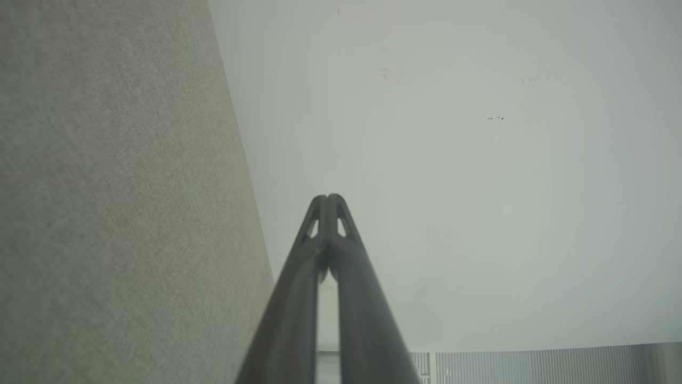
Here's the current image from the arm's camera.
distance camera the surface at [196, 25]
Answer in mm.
Approximately 259 millimeters.
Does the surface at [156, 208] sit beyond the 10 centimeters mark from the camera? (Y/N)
Y
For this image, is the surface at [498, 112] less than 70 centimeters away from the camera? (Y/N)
Y
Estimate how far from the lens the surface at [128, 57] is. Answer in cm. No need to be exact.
Around 17 centimeters.
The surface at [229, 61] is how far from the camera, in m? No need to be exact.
Maybe 0.50 meters.
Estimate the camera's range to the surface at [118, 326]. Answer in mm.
The surface at [118, 326] sits about 160 millimeters away.
